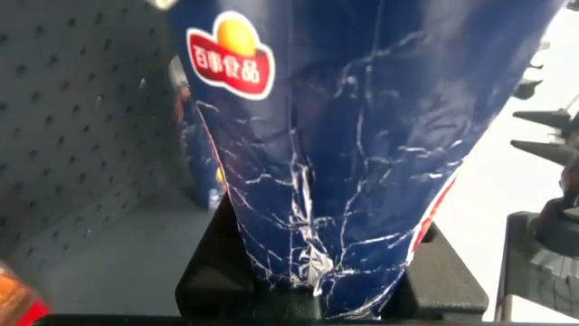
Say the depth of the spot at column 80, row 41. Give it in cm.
Roughly 26.2 centimetres
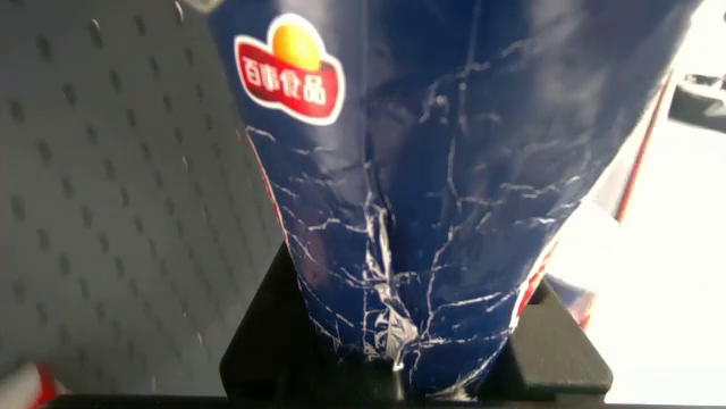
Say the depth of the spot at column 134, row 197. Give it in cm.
Roughly 25.4 centimetres
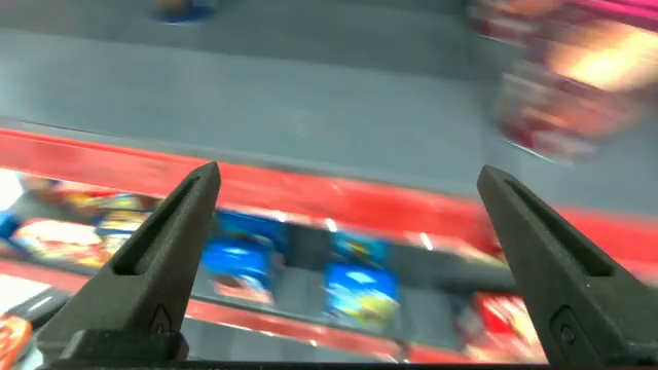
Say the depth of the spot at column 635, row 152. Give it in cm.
Roughly 27.7 centimetres
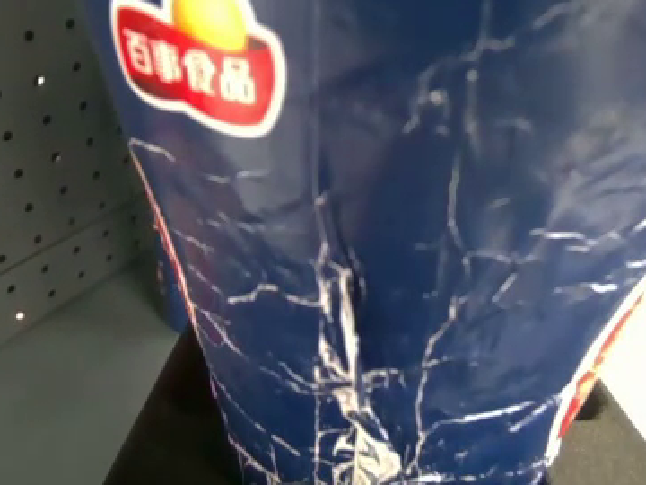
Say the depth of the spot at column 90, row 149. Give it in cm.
Roughly 36.9 centimetres
